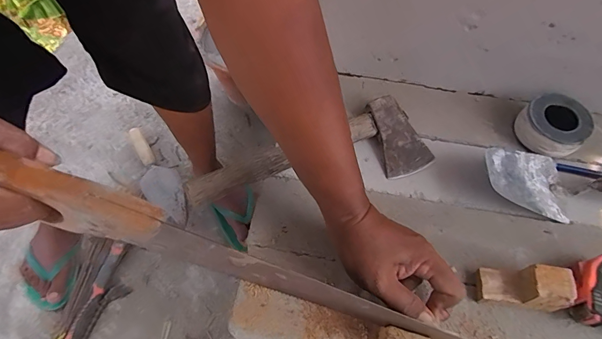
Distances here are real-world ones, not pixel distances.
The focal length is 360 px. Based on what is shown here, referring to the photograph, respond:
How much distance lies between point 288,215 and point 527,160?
31.7 cm

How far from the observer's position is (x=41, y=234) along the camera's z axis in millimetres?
786

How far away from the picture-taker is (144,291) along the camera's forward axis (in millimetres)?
791

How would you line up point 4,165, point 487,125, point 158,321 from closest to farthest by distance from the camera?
point 4,165, point 487,125, point 158,321

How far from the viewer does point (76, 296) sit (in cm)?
76.0

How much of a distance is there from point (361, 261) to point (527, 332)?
215 mm

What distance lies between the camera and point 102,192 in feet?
0.861

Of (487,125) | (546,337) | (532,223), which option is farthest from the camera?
(487,125)

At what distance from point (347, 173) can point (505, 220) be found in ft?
0.828

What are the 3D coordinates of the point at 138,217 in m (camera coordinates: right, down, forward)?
(-0.117, 0.035, 0.264)

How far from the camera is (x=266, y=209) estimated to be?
455 millimetres

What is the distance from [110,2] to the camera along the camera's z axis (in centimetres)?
46.1

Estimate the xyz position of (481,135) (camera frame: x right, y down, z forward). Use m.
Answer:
(0.263, -0.049, 0.520)

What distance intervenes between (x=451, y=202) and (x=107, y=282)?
27.77 inches

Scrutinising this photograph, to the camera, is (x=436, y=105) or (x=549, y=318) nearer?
(x=549, y=318)

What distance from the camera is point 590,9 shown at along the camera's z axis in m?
0.418

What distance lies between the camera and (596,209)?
46.0 cm

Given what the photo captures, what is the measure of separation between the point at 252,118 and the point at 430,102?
58.5 centimetres

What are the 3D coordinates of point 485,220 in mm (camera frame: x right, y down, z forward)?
(232, 64, 447)

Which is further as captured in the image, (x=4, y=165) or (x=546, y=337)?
(x=546, y=337)

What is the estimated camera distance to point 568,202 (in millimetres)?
458

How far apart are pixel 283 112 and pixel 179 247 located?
64.1 cm

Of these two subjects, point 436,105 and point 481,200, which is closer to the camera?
point 481,200
